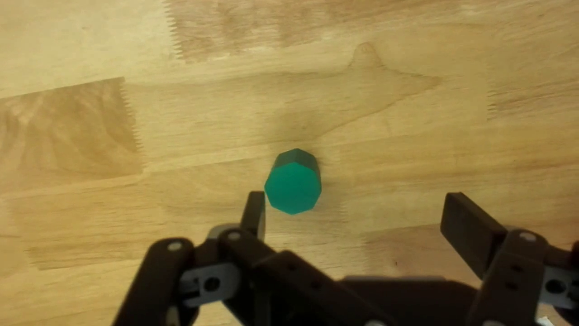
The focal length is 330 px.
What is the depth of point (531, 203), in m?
0.261
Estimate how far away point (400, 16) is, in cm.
22.9
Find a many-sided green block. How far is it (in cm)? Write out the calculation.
Position in the image: (293, 187)
Edge pixels: (270, 171), (320, 193)
Span in the image = sqrt((320 - 270)^2 + (193 - 171)^2) = 55 px
Real span ≈ 3.7 cm
Distance = focal length * real span / span in the image = 330 * 3.7 / 55 = 22.2 cm
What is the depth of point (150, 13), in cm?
23.8
